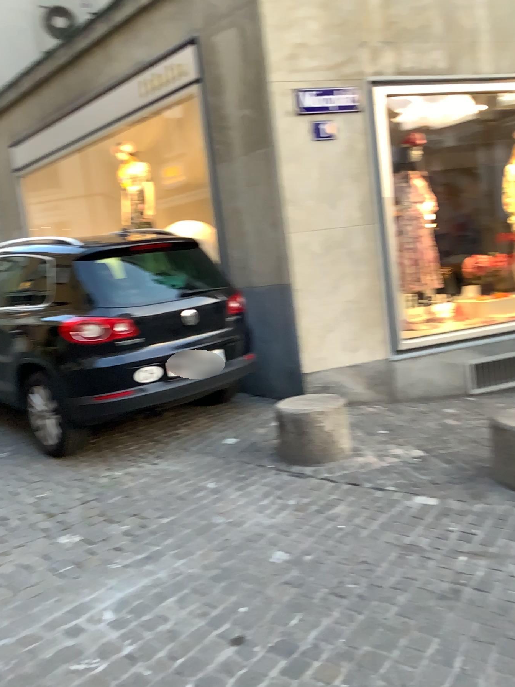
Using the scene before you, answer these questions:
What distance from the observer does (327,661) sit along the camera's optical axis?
219 cm

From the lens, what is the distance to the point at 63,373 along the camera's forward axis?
14.5ft

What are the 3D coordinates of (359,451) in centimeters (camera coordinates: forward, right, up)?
(436, 73, -77)

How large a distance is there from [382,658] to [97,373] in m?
2.86

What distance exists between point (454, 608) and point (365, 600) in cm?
35

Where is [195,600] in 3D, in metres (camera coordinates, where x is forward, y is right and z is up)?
(2.61, -0.26, -1.10)

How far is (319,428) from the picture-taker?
13.5ft

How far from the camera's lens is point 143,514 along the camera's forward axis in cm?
350

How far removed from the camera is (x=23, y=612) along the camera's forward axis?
258 cm

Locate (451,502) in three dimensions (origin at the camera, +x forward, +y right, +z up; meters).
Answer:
(3.45, 1.09, -0.90)

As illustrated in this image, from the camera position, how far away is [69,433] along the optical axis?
4.66 m

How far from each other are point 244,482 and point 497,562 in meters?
1.62

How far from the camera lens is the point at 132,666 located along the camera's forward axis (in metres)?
2.20

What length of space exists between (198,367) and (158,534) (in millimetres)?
1661

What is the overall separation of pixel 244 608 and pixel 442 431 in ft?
8.61

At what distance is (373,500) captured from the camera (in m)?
3.55

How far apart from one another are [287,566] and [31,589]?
1163mm

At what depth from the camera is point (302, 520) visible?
11.0 ft
